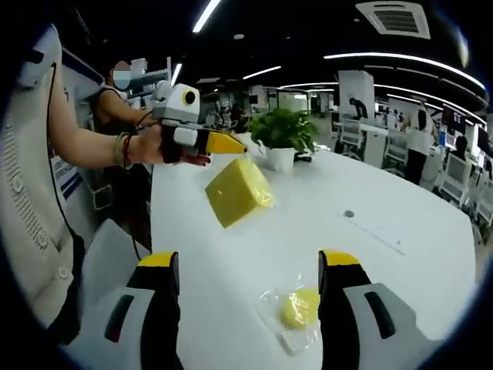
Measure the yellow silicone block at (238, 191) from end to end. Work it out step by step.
True span: about 6.6 cm
Edges: (226, 167), (248, 212)
Span in the image = sqrt((248 - 226)^2 + (212 - 167)^2) = 50 px
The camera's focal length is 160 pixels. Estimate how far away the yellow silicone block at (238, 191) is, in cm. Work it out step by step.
Distance = focal length * true span / span in the image = 160 * 6.6 / 50 = 21.1 cm
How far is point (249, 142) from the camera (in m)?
1.481
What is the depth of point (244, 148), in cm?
20.4
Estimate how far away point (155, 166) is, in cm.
114.7
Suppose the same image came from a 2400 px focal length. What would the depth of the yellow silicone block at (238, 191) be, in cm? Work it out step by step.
Distance = focal length * true span / span in the image = 2400 * 6.6 / 50 = 316.8 cm
